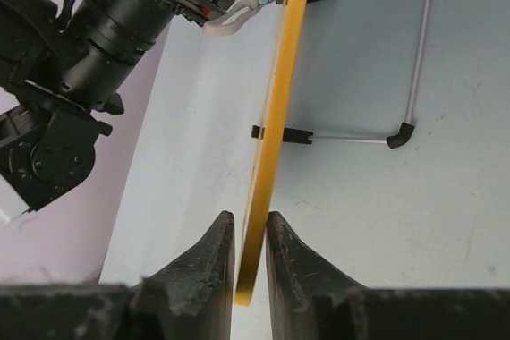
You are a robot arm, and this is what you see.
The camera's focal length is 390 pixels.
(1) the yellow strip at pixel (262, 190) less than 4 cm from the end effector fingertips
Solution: yes
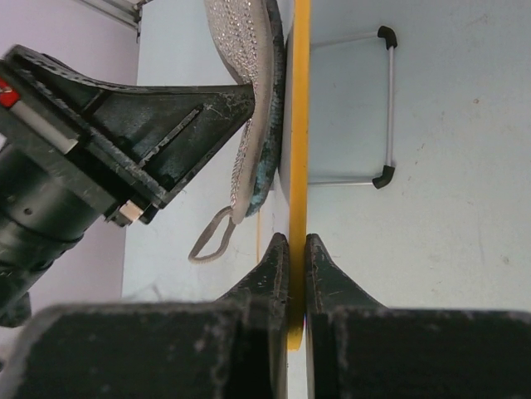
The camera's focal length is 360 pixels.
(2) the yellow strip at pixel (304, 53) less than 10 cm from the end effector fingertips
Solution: yes
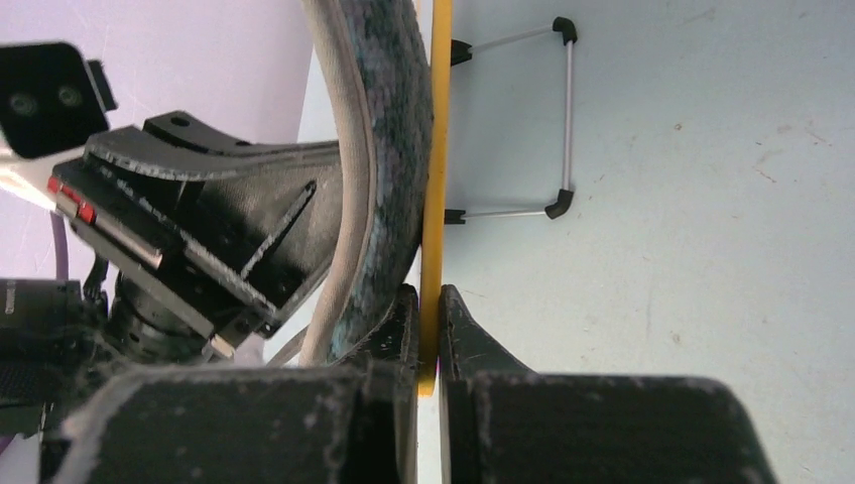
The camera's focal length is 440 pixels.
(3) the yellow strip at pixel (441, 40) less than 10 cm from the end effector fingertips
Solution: yes
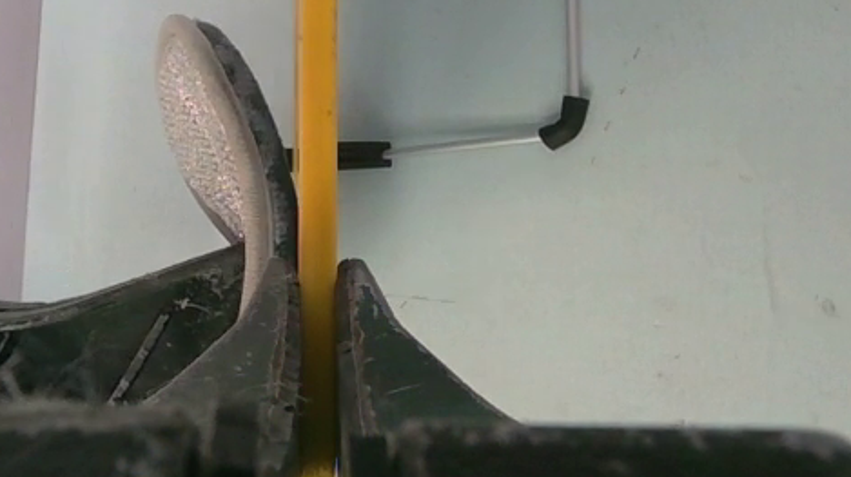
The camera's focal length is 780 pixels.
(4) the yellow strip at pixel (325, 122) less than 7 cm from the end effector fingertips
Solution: yes
